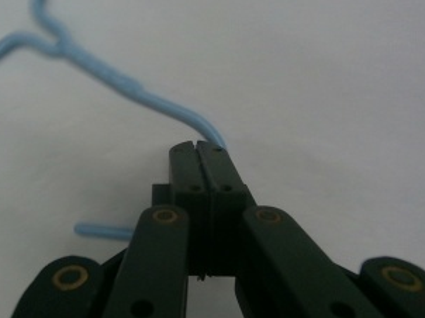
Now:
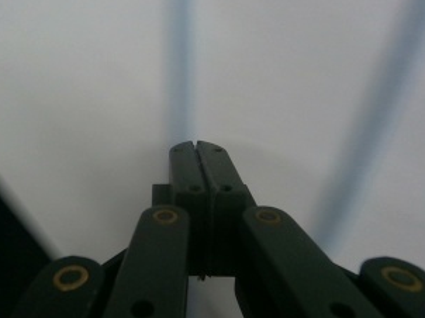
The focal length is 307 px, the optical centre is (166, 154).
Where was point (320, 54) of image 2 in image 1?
out of view
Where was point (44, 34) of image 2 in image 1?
out of view
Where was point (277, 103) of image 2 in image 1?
out of view
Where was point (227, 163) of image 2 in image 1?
on the gripper
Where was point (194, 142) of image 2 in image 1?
moved
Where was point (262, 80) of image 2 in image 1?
out of view
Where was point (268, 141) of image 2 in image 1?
out of view
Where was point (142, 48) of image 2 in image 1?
out of view
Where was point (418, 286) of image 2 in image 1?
on the gripper
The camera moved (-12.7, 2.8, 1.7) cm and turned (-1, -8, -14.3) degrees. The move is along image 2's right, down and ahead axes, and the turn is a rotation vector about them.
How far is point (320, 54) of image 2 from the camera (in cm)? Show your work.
In image 1: out of view, so can't triangulate
Estimated depth: about 11.2 cm
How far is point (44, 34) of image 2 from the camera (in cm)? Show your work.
In image 1: out of view, so can't triangulate
Estimated depth: about 13.5 cm
